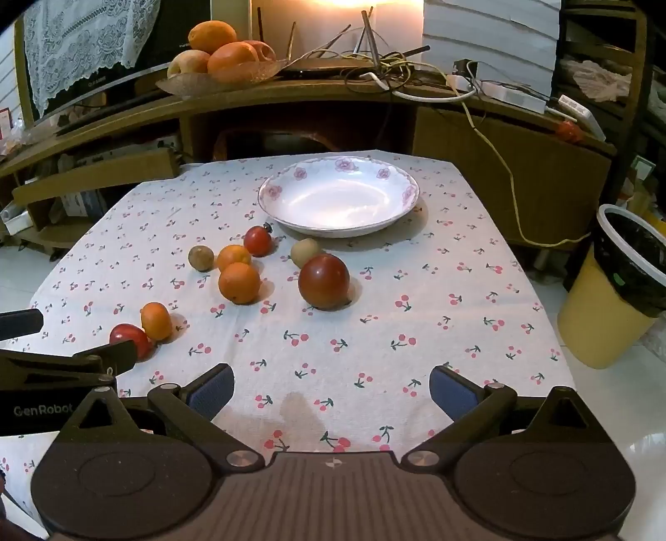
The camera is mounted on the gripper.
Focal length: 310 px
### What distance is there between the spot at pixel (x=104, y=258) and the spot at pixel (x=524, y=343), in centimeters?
approx. 46.1 centimeters

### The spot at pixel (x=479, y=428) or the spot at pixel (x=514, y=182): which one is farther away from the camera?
the spot at pixel (x=514, y=182)

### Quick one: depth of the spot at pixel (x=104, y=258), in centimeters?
approx. 30.8 centimeters

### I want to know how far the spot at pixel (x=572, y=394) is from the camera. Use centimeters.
approx. 6.7 centimeters

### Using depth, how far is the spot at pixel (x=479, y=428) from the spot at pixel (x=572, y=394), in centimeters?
approx. 3.5 centimeters

